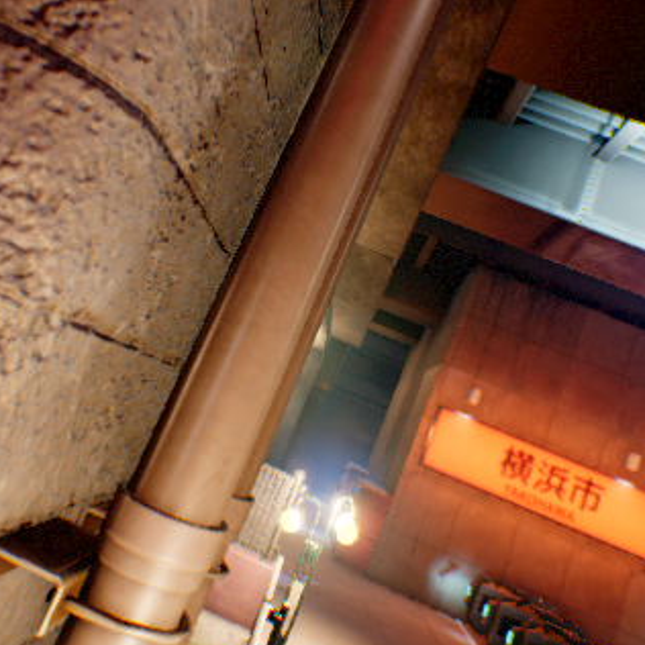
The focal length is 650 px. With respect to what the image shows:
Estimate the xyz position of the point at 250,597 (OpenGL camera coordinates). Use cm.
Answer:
(-103, -382, -968)

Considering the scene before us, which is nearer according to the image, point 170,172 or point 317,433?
point 170,172

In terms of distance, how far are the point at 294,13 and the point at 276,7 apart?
186mm

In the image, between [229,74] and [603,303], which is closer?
[229,74]

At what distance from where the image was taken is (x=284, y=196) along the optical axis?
1390mm

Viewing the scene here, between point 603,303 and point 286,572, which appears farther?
point 603,303

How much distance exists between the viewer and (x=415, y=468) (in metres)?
17.7

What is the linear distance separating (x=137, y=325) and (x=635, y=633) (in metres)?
19.2

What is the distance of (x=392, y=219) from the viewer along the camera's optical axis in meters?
11.6

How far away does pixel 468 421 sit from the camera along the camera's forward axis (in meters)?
17.7

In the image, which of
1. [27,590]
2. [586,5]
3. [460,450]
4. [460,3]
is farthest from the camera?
[460,450]

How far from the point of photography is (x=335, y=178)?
140cm

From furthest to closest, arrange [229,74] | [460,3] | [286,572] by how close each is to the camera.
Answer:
[286,572] → [460,3] → [229,74]

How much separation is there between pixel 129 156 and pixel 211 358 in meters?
0.43

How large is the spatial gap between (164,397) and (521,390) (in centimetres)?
1706

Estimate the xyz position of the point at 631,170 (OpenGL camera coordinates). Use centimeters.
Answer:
(527, 263, -1094)

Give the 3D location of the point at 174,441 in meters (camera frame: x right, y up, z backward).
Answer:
(-0.29, -0.23, -1.32)

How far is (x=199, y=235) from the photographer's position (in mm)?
1736

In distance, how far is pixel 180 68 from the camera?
1201 mm

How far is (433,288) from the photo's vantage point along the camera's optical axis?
22.0 metres

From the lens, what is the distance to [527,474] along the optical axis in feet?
57.5

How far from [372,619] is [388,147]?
1300 cm

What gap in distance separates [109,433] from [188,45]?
99 centimetres
